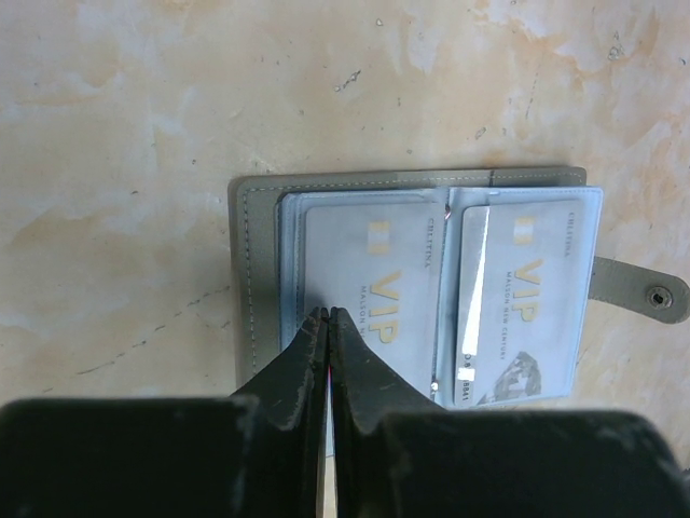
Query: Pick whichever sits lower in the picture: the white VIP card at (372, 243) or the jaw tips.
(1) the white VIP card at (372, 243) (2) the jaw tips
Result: 2
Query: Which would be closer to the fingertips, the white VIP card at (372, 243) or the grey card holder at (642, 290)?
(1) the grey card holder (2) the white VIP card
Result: 2
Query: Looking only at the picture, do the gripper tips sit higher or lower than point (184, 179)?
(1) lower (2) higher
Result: 1
